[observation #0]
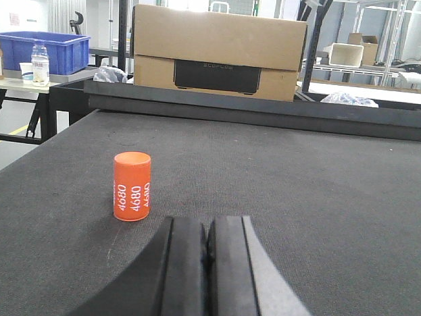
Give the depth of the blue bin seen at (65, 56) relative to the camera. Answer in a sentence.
Relative to the camera, the blue bin seen at (65, 56) sits at a depth of 1509 mm.
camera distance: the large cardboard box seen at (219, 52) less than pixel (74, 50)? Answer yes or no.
yes
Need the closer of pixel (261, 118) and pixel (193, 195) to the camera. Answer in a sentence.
Pixel (261, 118) and pixel (193, 195) differ in depth, and the closer of them is pixel (193, 195).
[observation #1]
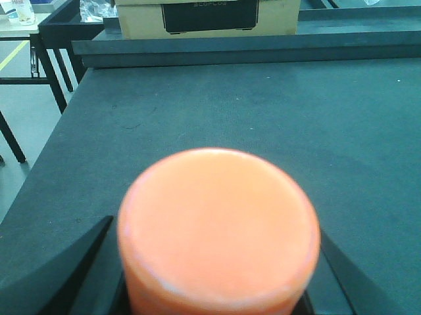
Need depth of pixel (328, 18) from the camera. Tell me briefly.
The camera sees pixel (328, 18) at a depth of 1051 mm.
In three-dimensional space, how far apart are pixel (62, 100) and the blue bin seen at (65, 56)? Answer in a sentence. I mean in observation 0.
A straight line from pixel (62, 100) to the blue bin seen at (65, 56) would be 288 mm long.
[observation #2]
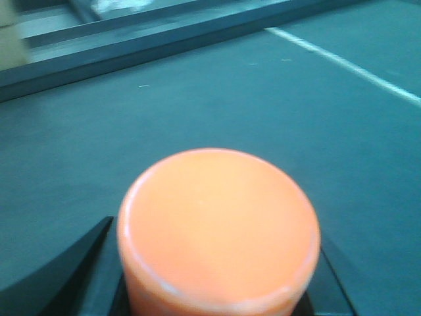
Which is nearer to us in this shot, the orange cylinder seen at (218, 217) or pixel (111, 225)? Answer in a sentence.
In the depth comparison of the orange cylinder seen at (218, 217) and pixel (111, 225), the closer one is the orange cylinder seen at (218, 217).
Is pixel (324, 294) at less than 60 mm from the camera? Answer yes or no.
no
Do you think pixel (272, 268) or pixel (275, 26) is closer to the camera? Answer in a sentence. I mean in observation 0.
Out of pixel (272, 268) and pixel (275, 26), closest to the camera is pixel (272, 268).
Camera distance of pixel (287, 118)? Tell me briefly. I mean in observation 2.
The camera is separated from pixel (287, 118) by 716 mm.
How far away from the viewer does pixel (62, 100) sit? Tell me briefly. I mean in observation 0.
In camera coordinates, pixel (62, 100) has a depth of 1346 mm.
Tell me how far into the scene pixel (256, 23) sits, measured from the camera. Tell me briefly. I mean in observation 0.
Pixel (256, 23) lies at roughly 885 mm from the camera.
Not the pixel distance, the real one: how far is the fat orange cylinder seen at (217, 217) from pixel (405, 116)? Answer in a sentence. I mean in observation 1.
The 3D distance between the fat orange cylinder seen at (217, 217) and pixel (405, 116) comes to 749 mm.
